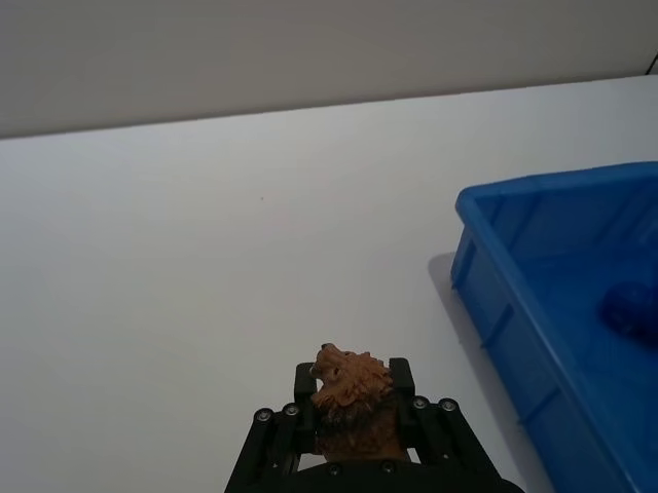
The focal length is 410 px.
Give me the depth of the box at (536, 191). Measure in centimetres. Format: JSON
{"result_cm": 23.2}
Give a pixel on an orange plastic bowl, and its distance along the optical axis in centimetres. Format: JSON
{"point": null, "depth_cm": null}
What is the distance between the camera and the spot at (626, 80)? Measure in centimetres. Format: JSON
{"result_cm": 49.2}
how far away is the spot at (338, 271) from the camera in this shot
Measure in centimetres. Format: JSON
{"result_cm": 28.0}
